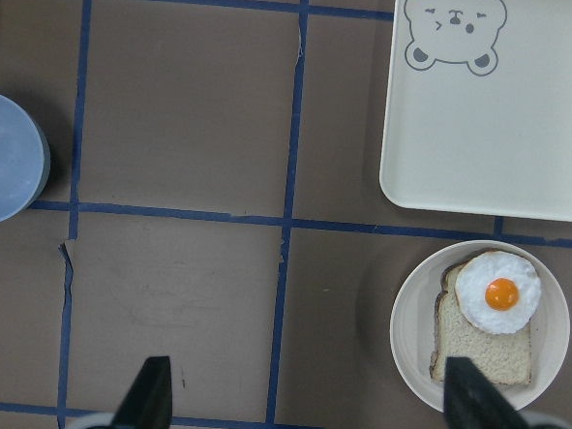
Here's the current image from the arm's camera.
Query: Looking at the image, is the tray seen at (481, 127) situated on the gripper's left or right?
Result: right
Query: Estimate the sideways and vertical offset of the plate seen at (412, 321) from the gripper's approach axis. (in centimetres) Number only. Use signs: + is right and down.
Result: [14.8, 10.8]
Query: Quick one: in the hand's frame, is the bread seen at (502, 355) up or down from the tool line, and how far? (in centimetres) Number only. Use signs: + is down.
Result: 14.1
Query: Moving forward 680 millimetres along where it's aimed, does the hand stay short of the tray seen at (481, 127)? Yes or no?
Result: No
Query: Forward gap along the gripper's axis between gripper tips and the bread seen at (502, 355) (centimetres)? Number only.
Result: 31.9
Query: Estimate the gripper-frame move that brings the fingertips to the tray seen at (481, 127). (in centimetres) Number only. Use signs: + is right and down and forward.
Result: [22.5, -11.0, 35.5]
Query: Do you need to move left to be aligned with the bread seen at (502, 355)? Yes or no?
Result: No
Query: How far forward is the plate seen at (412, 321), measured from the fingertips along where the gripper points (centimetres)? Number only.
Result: 33.3
